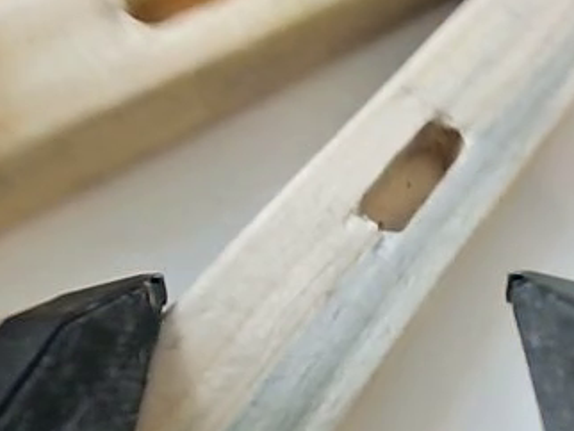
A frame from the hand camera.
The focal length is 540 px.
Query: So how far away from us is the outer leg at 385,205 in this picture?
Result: ~4.2 inches
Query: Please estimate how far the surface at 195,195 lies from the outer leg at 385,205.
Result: ~1.6 inches
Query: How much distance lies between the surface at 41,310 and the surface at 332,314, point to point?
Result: ~1.8 inches
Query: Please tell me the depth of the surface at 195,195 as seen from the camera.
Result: ~4.6 inches
